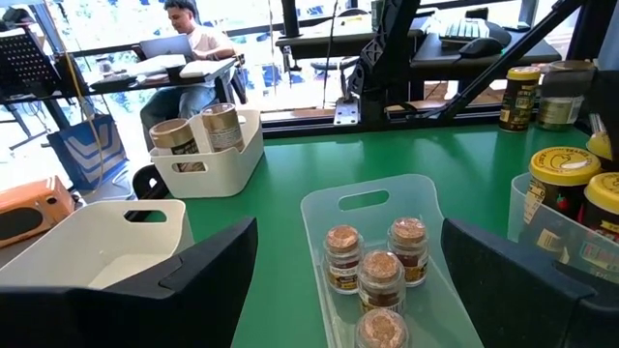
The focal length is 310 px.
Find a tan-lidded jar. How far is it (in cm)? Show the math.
Position in the image: (381, 332)
Endpoints: (356, 328), (406, 328)
Apparent size = 406 - 356 = 50 px
Physical size ≈ 3.7 cm
Depth = focal length * physical size / apparent size = 310 * 3.7 / 50 = 22.9 cm
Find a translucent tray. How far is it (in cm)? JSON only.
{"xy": [439, 323], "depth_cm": 27.8}
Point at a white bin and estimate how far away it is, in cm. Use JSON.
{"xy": [100, 247], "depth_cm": 37.5}
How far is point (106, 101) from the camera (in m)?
3.011
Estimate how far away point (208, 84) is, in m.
2.055
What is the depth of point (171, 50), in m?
2.168
